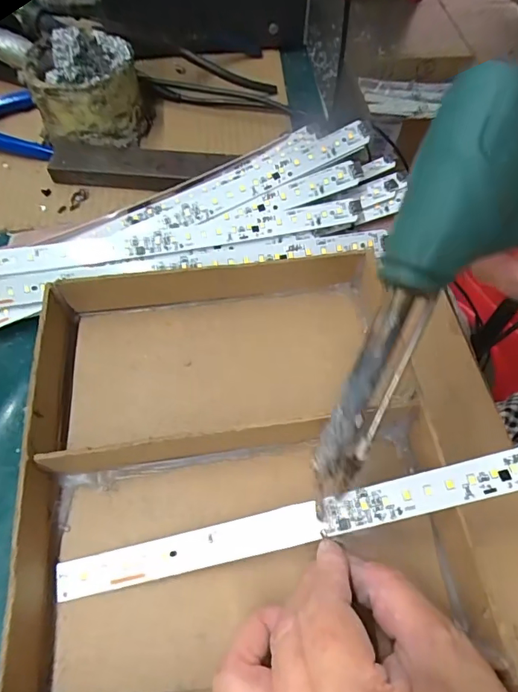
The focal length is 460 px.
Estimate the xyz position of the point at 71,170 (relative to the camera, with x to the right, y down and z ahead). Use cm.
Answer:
(-14.2, -13.3, 35.1)

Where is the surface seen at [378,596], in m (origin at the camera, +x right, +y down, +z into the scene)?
(0.048, 0.101, 0.185)

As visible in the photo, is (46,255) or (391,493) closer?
(391,493)

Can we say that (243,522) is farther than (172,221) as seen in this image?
No

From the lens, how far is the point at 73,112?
342 millimetres

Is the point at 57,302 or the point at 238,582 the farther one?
the point at 57,302

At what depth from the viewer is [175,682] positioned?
0.204m

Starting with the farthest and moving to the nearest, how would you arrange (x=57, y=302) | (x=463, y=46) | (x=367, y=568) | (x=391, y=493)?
(x=463, y=46) > (x=57, y=302) > (x=391, y=493) > (x=367, y=568)

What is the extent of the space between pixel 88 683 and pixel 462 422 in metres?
0.244

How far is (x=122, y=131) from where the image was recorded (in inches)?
14.51

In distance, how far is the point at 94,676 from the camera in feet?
0.675

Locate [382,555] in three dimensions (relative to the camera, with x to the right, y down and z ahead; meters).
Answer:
(0.063, 0.106, 0.235)

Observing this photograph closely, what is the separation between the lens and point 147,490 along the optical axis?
0.248 metres

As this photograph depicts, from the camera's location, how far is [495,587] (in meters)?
0.224

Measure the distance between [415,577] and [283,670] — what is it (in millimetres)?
93

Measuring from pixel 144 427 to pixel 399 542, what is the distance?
0.150 metres

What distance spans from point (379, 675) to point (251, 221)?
0.249 meters

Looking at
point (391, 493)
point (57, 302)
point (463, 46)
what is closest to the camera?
point (391, 493)

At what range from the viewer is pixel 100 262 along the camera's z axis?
29.4 centimetres

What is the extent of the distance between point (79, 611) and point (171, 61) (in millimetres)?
440

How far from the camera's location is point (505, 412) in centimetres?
39.1

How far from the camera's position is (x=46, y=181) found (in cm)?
36.0

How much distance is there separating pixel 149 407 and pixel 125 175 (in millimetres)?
188
